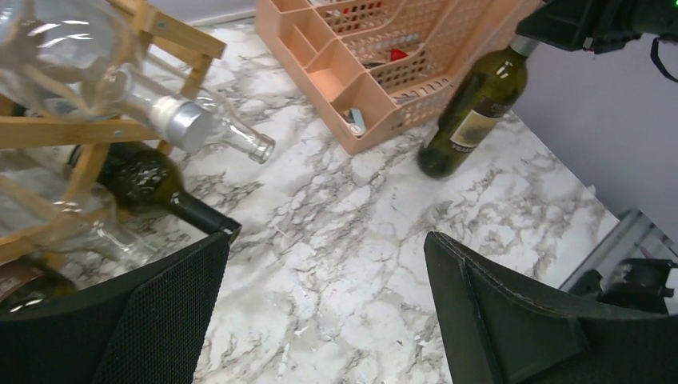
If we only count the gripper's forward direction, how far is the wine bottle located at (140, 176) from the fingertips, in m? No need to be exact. It's 0.16 m.
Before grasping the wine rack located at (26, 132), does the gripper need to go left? yep
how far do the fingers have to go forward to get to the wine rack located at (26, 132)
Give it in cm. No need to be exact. About 10 cm.
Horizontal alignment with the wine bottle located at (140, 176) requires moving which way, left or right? My answer: left.
